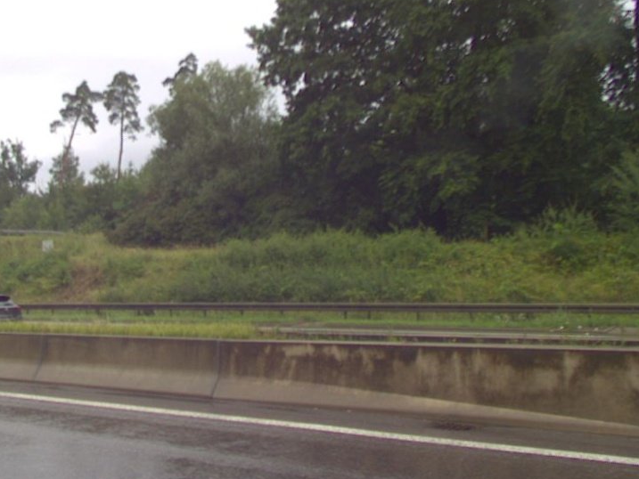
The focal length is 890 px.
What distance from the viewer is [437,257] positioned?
3966 centimetres

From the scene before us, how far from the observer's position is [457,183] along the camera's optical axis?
1756 inches

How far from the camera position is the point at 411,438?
32.0 ft

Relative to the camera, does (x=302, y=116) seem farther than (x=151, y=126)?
No

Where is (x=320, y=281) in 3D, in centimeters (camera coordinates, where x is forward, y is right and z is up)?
(4091, -5, -184)

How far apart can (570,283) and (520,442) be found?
27.5m

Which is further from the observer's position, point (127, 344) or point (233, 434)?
point (127, 344)

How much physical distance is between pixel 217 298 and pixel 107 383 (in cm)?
3049

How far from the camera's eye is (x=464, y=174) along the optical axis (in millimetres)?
44905

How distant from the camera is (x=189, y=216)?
57.1m

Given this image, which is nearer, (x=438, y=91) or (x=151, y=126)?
(x=438, y=91)

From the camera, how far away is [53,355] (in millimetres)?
13470

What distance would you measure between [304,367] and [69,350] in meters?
4.15

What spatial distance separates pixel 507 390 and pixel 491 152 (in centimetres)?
3777

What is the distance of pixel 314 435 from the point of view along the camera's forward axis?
1110 centimetres

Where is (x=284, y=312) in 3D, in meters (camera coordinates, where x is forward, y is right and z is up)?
(37.51, -1.52, -2.92)

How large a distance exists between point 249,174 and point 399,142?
12.5m

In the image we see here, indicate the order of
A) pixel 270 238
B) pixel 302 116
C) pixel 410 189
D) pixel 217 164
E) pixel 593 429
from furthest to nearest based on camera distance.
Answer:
pixel 217 164, pixel 270 238, pixel 302 116, pixel 410 189, pixel 593 429

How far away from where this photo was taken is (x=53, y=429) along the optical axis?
13.3m

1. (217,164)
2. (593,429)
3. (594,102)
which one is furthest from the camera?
(217,164)

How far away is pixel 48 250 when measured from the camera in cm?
5621

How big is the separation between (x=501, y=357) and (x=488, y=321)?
2376 centimetres

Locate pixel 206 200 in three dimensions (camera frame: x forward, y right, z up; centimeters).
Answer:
(5595, -716, 242)
